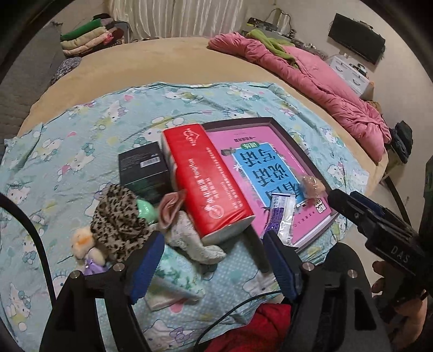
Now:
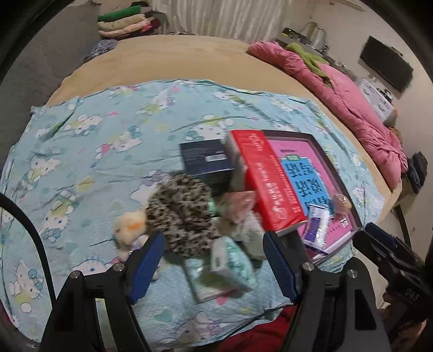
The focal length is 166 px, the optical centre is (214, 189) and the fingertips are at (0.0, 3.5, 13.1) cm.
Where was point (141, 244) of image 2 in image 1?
[92, 257]
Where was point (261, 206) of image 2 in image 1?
[192, 207]
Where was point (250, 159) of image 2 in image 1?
[181, 156]
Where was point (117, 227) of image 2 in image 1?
[72, 243]
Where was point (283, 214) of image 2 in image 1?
[218, 212]
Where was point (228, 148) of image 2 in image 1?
[163, 149]
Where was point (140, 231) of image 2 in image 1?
[88, 245]
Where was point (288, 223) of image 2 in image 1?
[226, 221]
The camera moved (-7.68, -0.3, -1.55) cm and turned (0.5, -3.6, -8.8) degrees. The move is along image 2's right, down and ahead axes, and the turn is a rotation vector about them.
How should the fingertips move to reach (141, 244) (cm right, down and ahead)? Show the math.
In image 1: (92, 257)
Lens distortion: too large to triangulate
Depth: about 19.7 cm
Right of the camera: about -9.8 cm
Down from the camera: about 7.4 cm
From the fingertips = (right, down, depth) - fingertips = (-9.8, 7.4, 19.7) - (0.0, 3.5, 13.1) = (-9.8, 3.9, 6.6) cm
Between the fingers? no
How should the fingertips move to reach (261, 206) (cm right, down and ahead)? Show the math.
In image 1: (192, 207)
Lens distortion: small
Corrected for the turn = (192, 207) rotated by (-0.5, 3.6, 8.8) degrees = (200, 206)
Parallax in x = 200 - 261 = -61 px
Pixels from centre = 200 - 214 = -14 px
Depth = (focal length * move right - pixels from centre * move ahead) / parallax = (166 * (-7.68) - (-14) * (-1.55)) / (-61) = (-1274.88 - 21.7) / (-61) = -1296.58 / (-61) = 21.3 cm
Right of the camera: about 6.2 cm
Down from the camera: about 2.3 cm
From the fingertips = (right, down, depth) - fingertips = (6.2, 2.3, 21.3) - (0.0, 3.5, 13.1) = (6.2, -1.2, 8.2) cm
Between the fingers? no
